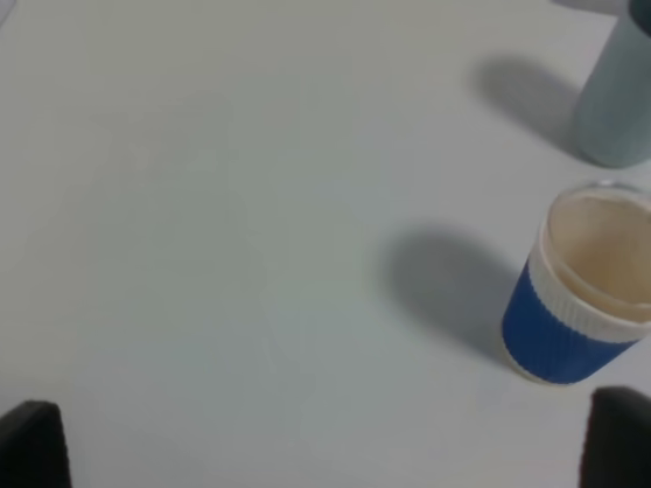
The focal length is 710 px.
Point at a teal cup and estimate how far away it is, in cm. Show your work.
Pixel: (616, 93)
Edges: (610, 34), (610, 167)
Apparent size = 167 - 34 = 133 px
True size ~ 9.8 cm
Depth = focal length * true size / apparent size = 710 * 9.8 / 133 = 52.3 cm
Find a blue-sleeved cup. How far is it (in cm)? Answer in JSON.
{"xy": [578, 306], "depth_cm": 36.0}
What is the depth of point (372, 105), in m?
0.577
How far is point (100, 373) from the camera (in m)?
0.437
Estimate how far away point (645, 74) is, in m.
0.466
